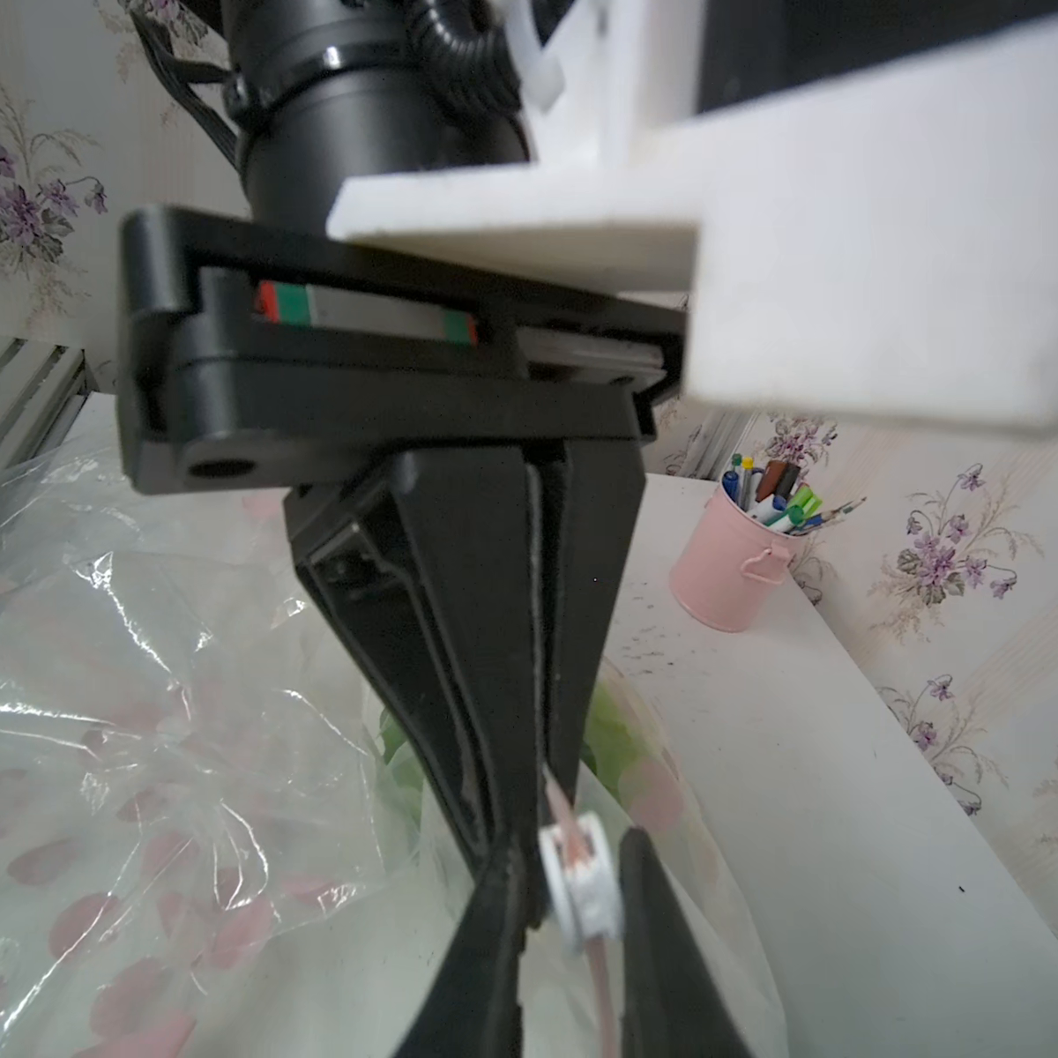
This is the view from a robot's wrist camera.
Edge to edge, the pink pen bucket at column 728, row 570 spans 8.5 centimeters.
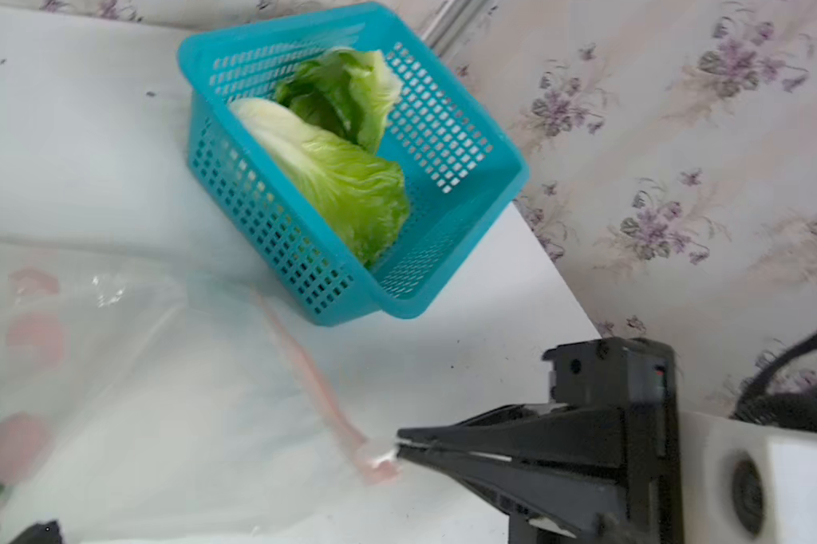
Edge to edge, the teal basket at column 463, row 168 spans 26.3 centimeters.
